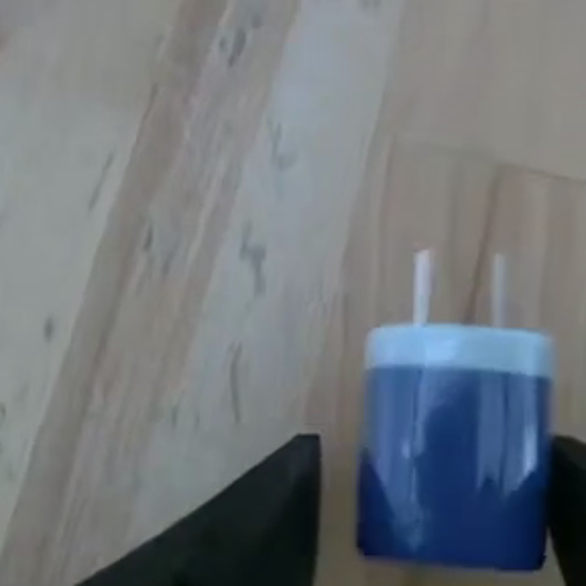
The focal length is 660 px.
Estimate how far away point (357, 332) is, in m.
0.124
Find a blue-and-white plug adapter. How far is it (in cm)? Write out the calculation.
Location: (456, 446)
Edges: (366, 404), (550, 416)
Apparent size = √((550 - 366)² + (416 - 404)²) = 184 px
Actual size ≈ 2.7 cm
Distance from the camera = focal length · actual size / apparent size = 660 · 2.7 / 184 = 9.7 cm
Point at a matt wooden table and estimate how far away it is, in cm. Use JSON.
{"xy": [17, 277], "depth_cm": 12.4}
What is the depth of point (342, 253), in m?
0.128
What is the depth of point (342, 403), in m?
0.121
